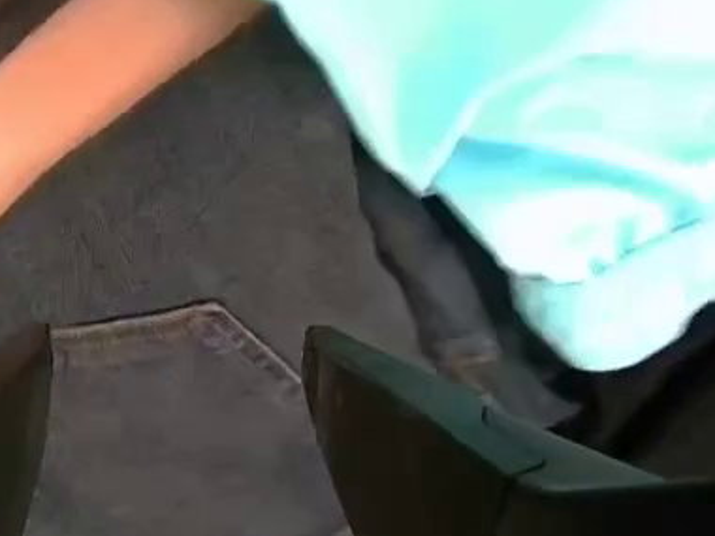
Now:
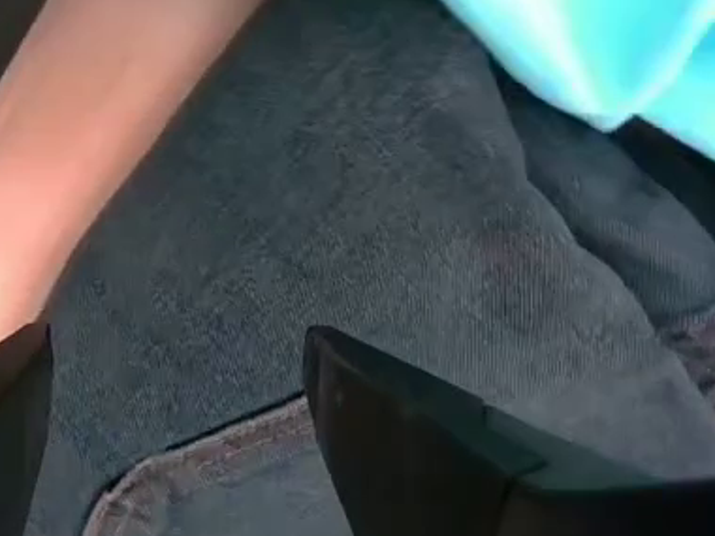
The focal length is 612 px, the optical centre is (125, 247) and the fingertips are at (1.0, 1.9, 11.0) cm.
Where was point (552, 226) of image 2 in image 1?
[366, 242]
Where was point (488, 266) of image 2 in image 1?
[316, 256]
